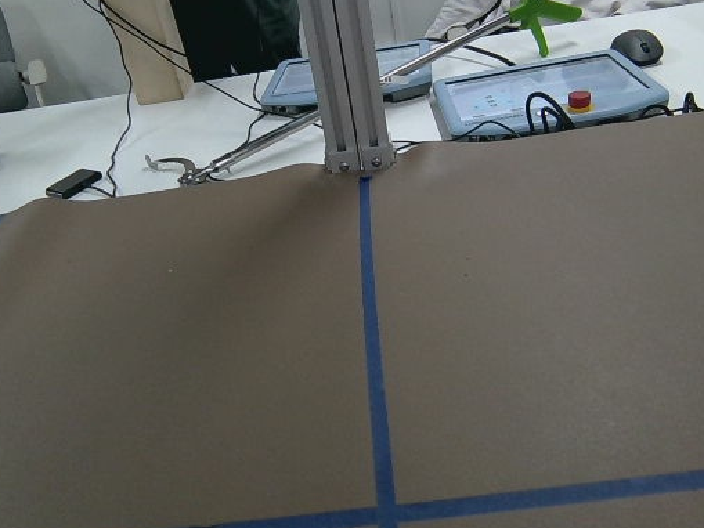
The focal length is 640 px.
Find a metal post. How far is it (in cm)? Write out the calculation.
Position in the image: (335, 40)
Endpoints: (304, 27), (369, 17)
Size in the image = sqrt((369 - 304)^2 + (27 - 17)^2) = 66 px
Real size: about 5.9 cm
Depth = focal length * real size / size in the image = 640 * 5.9 / 66 = 57.2 cm
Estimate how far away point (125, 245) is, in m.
0.598
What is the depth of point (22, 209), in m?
0.700
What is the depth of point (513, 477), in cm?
33.1
